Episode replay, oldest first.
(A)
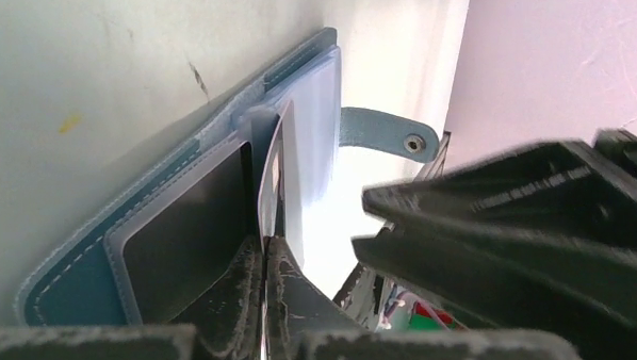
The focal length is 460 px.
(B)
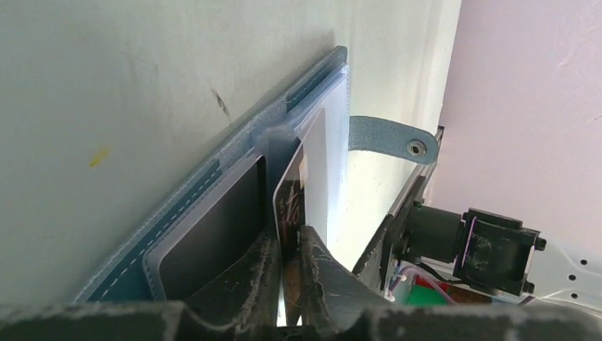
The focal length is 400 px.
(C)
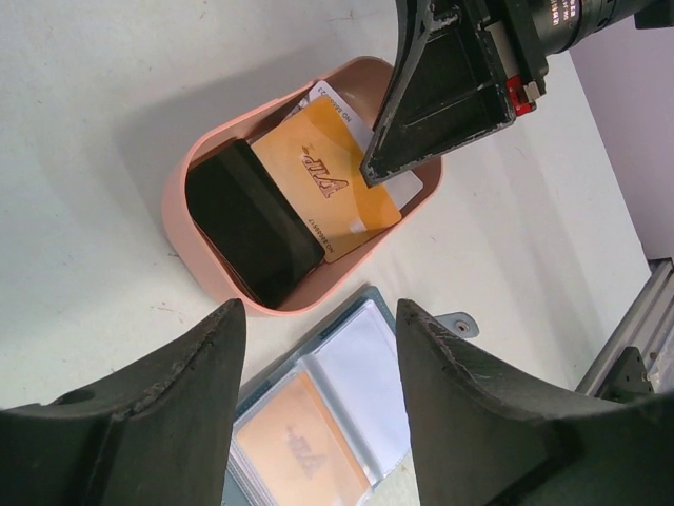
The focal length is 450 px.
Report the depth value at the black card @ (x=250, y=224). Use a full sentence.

The camera is separated from the black card @ (x=250, y=224) by 25.0 cm.

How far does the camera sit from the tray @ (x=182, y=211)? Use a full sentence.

From the viewpoint of this photo, the tray @ (x=182, y=211) is 20.0 cm away.

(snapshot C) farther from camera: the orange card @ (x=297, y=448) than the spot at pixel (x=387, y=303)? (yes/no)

No

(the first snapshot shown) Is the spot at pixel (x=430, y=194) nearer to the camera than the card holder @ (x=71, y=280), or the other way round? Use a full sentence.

Comparing how far the card holder @ (x=71, y=280) and the spot at pixel (x=430, y=194) are from the camera, the nearer is the card holder @ (x=71, y=280).

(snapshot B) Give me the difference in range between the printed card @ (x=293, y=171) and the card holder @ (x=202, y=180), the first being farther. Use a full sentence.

How much farther the printed card @ (x=293, y=171) is than the card holder @ (x=202, y=180) from the camera: 2.1 cm.

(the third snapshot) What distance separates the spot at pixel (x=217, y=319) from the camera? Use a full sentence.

The distance from the camera to the spot at pixel (x=217, y=319) comes out to 12.0 cm.

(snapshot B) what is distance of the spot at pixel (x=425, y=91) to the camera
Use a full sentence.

From where the picture was taken, the spot at pixel (x=425, y=91) is about 48.0 cm away.

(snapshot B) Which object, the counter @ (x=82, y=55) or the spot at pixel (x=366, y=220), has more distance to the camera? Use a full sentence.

Depth comparison of the counter @ (x=82, y=55) and the spot at pixel (x=366, y=220): the farther is the spot at pixel (x=366, y=220).

